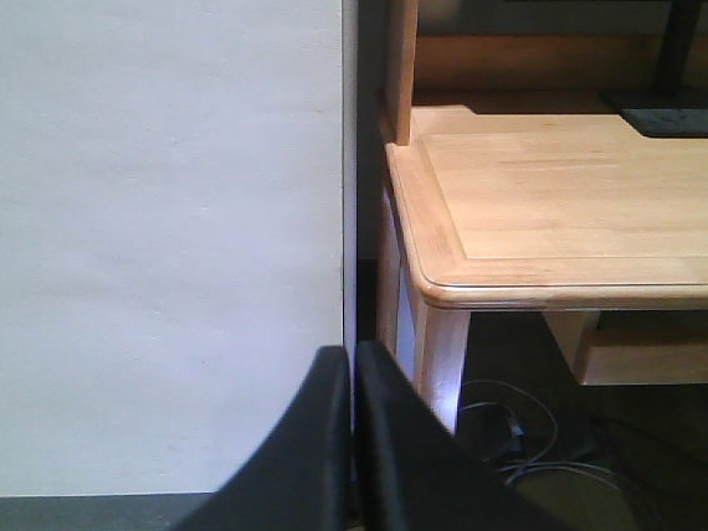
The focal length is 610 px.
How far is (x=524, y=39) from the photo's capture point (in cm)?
87.8

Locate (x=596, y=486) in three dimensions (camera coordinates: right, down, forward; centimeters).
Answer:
(46.4, 42.3, 121.9)

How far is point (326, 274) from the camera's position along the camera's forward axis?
2.699 ft

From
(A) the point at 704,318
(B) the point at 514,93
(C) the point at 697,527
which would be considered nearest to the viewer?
(A) the point at 704,318

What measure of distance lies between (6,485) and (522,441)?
3.096 ft

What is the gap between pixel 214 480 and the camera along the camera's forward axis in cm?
101.9

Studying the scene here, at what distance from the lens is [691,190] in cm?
63.5

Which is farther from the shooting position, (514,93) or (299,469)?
(514,93)

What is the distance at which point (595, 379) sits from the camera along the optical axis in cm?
55.0

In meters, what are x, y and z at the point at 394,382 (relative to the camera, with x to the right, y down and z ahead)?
(0.007, 0.019, 0.101)

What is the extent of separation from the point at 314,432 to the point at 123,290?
795mm

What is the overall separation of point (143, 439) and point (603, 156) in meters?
0.768

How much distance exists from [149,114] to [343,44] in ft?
0.768

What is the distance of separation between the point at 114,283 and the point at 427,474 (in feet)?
2.648

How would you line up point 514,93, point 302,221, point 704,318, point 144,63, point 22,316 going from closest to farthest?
point 704,318
point 144,63
point 302,221
point 22,316
point 514,93

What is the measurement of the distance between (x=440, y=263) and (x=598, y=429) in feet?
3.250

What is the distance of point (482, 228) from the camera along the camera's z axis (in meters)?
0.566

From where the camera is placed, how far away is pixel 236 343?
2.875ft

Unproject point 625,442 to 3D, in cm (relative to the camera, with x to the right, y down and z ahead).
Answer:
(55.7, 36.2, 130.6)

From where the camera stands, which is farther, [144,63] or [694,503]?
[694,503]

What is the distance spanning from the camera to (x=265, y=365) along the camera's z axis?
90.0cm

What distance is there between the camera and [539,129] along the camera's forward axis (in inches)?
30.73

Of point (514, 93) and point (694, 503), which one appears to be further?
point (694, 503)
